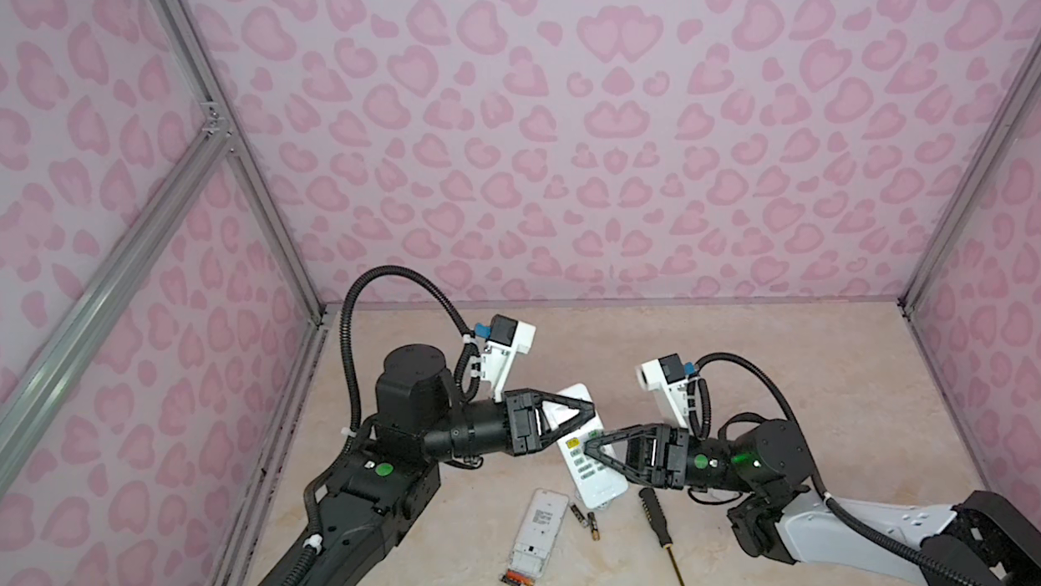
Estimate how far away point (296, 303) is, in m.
1.206
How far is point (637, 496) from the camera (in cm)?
95.2
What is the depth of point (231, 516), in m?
0.995
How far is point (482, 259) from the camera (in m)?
1.179
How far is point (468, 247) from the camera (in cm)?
115.8
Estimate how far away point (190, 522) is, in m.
0.891
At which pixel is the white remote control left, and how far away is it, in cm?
(543, 519), 92.3 cm
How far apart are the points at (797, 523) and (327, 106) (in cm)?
87.4
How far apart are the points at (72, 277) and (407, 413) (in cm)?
45.6
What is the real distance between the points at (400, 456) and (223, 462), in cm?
55.9
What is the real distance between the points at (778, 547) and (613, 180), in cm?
65.9
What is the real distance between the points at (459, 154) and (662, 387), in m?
0.568
